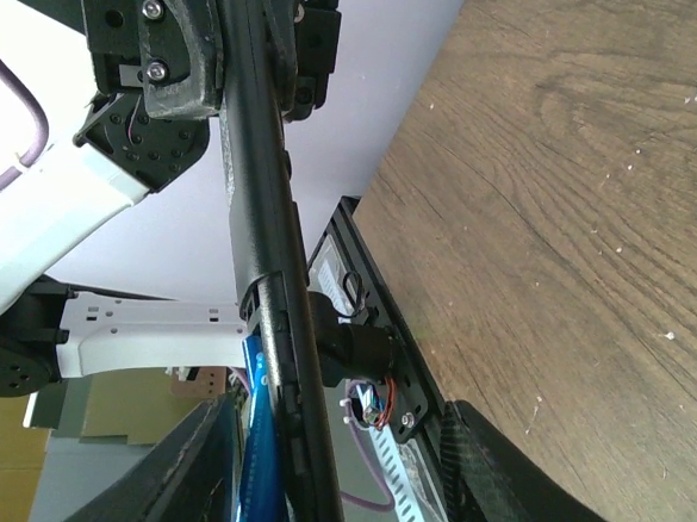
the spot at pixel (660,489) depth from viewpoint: 27.9 centimeters.
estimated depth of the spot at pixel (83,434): 315.3 centimeters.
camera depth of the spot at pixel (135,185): 29.7 centimeters.
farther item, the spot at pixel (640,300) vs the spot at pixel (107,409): The spot at pixel (107,409).
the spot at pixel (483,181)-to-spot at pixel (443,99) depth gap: 9.1 centimeters.
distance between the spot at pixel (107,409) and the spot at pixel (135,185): 339.6 centimeters.
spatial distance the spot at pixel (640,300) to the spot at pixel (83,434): 366.7 centimeters.
